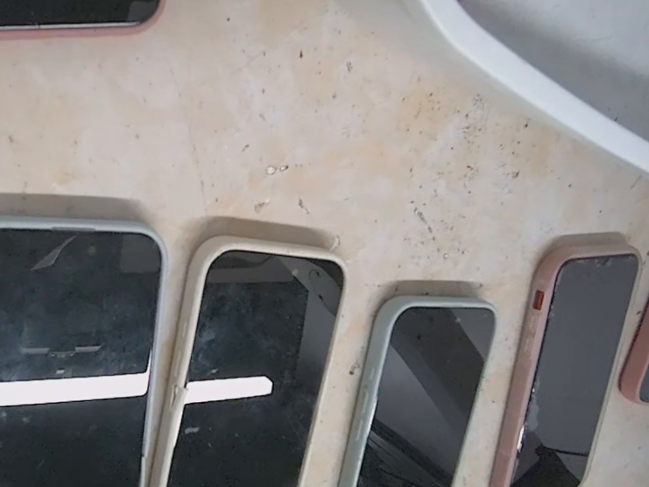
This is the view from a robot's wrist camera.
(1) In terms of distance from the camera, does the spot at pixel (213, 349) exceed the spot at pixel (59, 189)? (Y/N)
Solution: Y
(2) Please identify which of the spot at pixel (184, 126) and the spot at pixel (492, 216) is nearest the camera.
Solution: spot at pixel (184, 126)
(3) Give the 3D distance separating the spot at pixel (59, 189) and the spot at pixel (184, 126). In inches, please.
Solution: 2.0
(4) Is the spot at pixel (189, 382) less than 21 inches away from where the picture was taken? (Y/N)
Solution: Y
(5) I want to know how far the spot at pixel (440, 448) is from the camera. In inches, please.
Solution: 13.2
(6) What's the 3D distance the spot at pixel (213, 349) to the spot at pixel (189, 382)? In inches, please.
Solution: 0.6
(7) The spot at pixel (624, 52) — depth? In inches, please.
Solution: 13.7
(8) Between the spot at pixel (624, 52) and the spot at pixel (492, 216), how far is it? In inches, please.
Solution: 4.0
